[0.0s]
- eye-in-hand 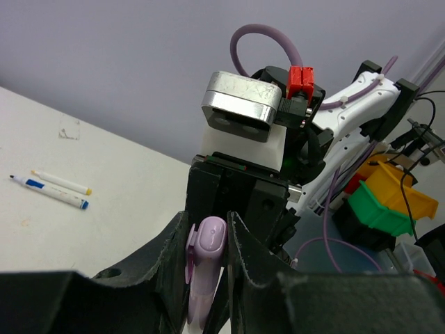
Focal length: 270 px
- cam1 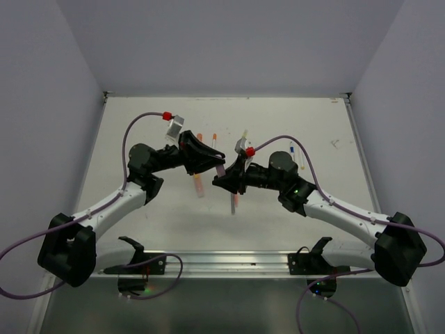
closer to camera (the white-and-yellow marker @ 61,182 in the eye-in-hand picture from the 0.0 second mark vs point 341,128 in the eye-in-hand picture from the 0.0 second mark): Point 341,128 in the eye-in-hand picture from the 0.0 second mark
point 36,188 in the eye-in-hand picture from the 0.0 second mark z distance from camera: 0.478m
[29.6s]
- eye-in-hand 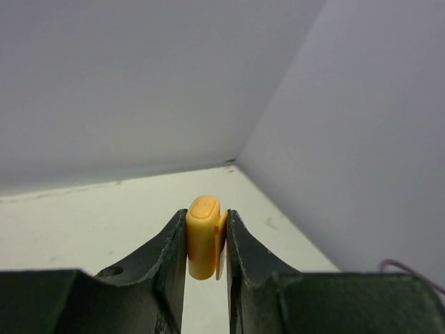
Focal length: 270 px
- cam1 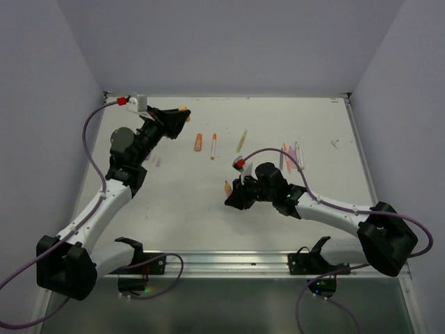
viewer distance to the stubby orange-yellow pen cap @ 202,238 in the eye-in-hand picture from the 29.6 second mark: 0.123m
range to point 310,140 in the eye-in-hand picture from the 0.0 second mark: 0.296m
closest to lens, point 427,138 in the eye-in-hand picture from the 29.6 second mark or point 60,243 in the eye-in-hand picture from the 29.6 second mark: Point 60,243 in the eye-in-hand picture from the 29.6 second mark
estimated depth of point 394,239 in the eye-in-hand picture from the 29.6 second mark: 0.717m
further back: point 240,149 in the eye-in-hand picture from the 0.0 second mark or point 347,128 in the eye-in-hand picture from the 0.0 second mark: Point 347,128 in the eye-in-hand picture from the 0.0 second mark
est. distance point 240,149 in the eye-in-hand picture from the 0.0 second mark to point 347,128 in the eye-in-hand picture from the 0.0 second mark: 0.240m
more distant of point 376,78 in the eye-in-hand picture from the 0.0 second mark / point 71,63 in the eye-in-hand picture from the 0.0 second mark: Point 71,63 in the eye-in-hand picture from the 0.0 second mark
